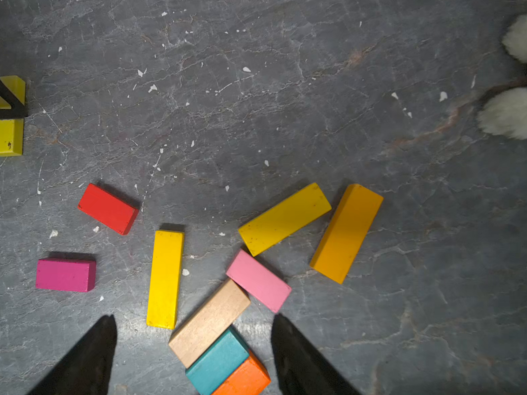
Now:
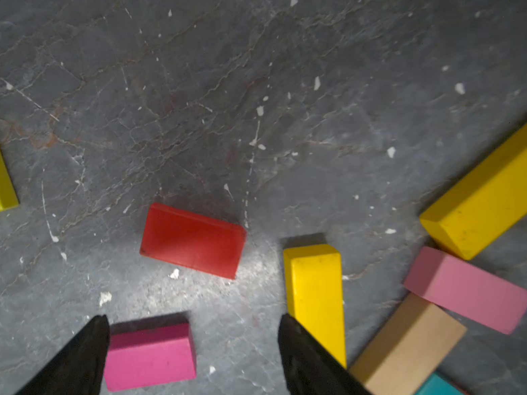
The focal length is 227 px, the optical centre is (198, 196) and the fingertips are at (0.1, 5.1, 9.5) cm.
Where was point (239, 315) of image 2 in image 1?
[126, 265]
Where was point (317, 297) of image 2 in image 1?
[165, 258]
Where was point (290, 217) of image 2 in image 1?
[166, 211]
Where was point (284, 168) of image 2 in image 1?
[168, 183]
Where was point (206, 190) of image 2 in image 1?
[125, 185]
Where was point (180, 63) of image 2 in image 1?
[127, 119]
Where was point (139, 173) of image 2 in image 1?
[93, 168]
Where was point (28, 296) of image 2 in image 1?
[13, 221]
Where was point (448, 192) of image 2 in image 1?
[255, 218]
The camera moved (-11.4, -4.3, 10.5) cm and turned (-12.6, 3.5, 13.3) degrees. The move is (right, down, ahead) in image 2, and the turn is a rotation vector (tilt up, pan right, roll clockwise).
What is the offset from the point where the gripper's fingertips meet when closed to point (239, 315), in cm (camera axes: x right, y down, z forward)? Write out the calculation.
In image 1: (126, 265)
Lens distortion: small
Corrected for the turn = (126, 265) rotated by (12.6, -3.5, -13.3) degrees = (126, 230)
Disparity in x = 126 - 239 = -113 px
Pixels from centre = 126 - 198 = -72 px
Depth = (focal length * move right - pixels from centre * move ahead) / disparity = (227 * (-11.4) - (-72) * 10.5) / (-113) = (-2587.8 - (-756)) / (-113) = -1831.8 / (-113) = 16.2 cm
Right of the camera ~ 2.9 cm
Down from the camera ~ 7.9 cm
Offset = (right, down, depth) - fingertips = (2.9, 7.9, 16.2) - (0.1, 5.1, 9.5) = (2.8, 2.8, 6.7) cm
Between the fingers? no
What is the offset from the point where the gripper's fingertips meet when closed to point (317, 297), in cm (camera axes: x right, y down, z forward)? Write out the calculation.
In image 1: (165, 258)
Lens distortion: small
Corrected for the turn = (165, 258) rotated by (12.6, -3.5, -13.3) degrees = (161, 215)
Disparity in x = 161 - 317 = -156 px
Pixels from centre = 161 - 198 = -37 px
Depth = (focal length * move right - pixels from centre * move ahead) / disparity = (227 * (-11.4) - (-37) * 10.5) / (-156) = (-2587.8 - (-388.5)) / (-156) = -2199.3 / (-156) = 14.1 cm
Right of the camera ~ 7.4 cm
Down from the camera ~ 5.9 cm
Offset = (right, down, depth) - fingertips = (7.4, 5.9, 14.1) - (0.1, 5.1, 9.5) = (7.3, 0.8, 4.6) cm
Between the fingers? no
